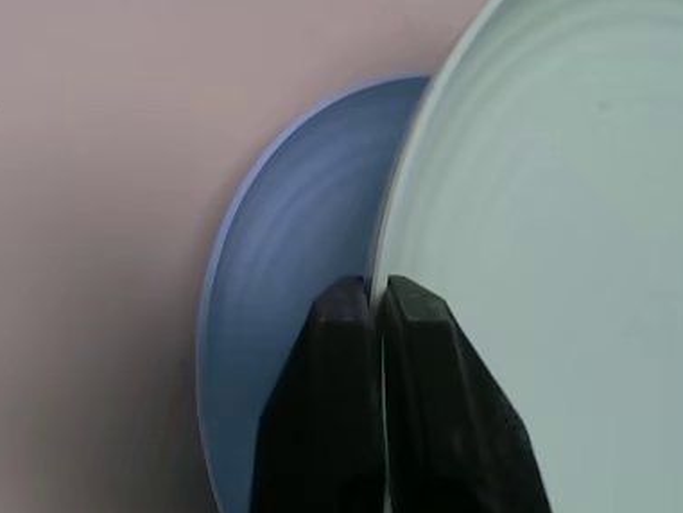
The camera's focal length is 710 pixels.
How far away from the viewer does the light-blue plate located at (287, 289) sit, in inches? Roughly 7.8 inches.
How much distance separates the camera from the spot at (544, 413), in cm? 15.1 centimetres.
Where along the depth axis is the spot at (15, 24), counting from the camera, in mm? I'd estimate 201 millimetres.
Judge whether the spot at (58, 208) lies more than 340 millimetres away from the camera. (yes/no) no
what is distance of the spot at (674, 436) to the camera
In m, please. Roughly 0.167 metres from the viewpoint.
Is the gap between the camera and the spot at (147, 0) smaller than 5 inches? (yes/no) no
